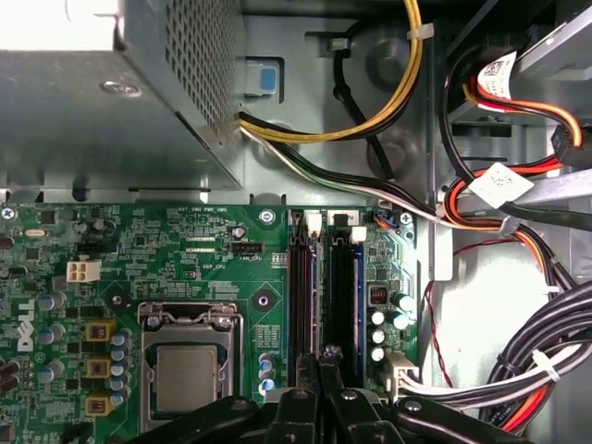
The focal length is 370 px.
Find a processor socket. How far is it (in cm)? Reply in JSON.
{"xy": [188, 370], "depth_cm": 18.2}
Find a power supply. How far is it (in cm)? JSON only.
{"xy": [92, 111], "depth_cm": 7.5}
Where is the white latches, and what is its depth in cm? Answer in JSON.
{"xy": [359, 234], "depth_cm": 17.4}
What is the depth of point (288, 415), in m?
0.090
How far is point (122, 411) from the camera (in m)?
0.185
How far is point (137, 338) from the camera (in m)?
0.185
